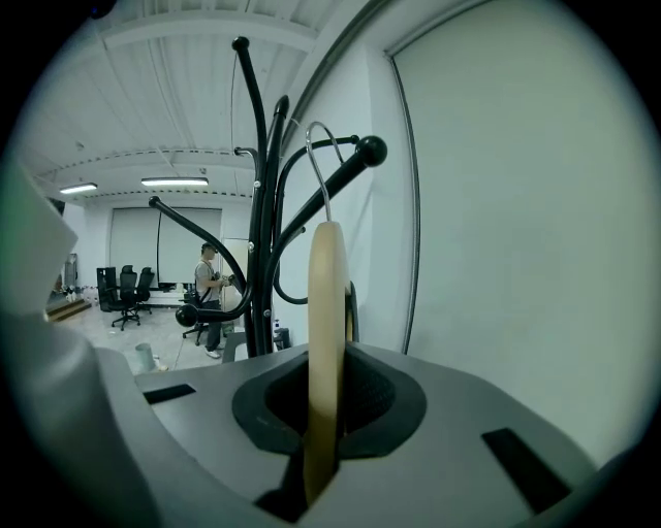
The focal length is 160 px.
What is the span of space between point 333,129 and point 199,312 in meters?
0.815

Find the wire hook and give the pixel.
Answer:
(321,166)

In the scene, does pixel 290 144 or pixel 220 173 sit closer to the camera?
pixel 290 144

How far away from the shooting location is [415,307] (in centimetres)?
45.0

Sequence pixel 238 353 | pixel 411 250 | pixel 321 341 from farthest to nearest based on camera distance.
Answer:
1. pixel 238 353
2. pixel 411 250
3. pixel 321 341

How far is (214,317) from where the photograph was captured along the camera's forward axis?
14.0 cm

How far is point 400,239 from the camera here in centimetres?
43.5

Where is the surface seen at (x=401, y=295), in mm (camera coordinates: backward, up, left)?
(-455, -100, -215)

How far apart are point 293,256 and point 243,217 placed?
141.95 inches

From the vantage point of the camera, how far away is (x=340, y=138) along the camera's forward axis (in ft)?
0.862

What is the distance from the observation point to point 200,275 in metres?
1.674

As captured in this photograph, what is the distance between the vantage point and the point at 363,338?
390 mm

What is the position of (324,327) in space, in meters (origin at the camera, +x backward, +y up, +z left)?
(-0.074, -0.032, 0.003)

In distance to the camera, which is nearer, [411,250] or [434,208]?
[434,208]

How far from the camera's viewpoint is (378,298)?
1.328 feet

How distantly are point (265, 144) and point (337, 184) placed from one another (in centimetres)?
18.5

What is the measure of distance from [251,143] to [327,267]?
252.7 centimetres

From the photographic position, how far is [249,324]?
0.223m
